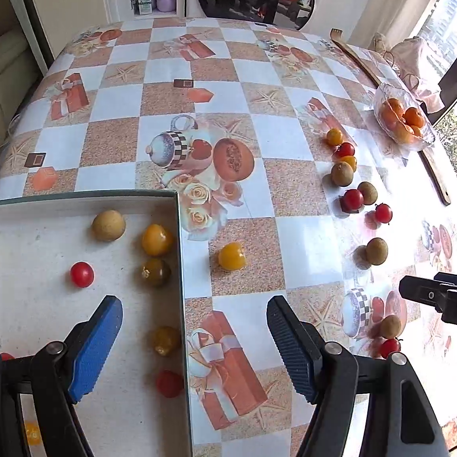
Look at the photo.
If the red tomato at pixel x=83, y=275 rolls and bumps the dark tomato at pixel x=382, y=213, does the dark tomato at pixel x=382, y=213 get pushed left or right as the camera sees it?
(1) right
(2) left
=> (1) right
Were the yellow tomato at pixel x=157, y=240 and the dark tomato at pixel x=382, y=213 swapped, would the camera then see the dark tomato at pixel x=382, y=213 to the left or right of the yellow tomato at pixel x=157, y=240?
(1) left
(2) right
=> (1) left
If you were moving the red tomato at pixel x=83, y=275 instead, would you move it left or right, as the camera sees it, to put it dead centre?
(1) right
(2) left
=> (1) right
